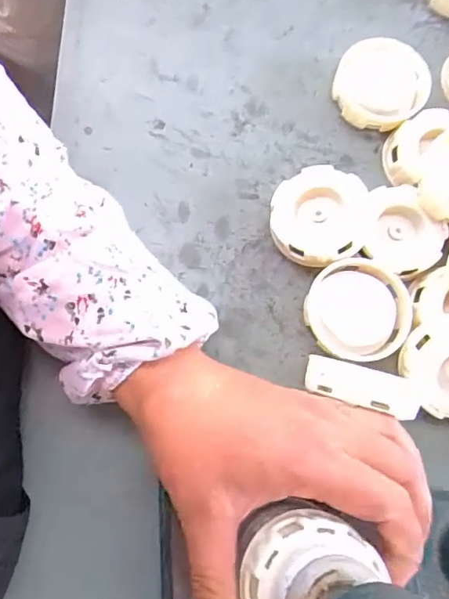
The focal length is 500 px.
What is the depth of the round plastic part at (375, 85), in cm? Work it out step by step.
Endpoints: (332, 84), (432, 83)
True span ≈ 7.2 cm
Span in pixels = sqrt((432 - 332)^2 + (84 - 83)^2) = 100 px
Depth = focal length * true span / span in pixels = 500 * 7.2 / 100 = 36.0 cm
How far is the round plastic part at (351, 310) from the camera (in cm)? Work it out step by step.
Endpoints: (302, 310), (412, 310)
True span ≈ 7.0 cm
Span in pixels = 412 - 302 = 110 px
Depth = focal length * true span / span in pixels = 500 * 7.0 / 110 = 31.8 cm
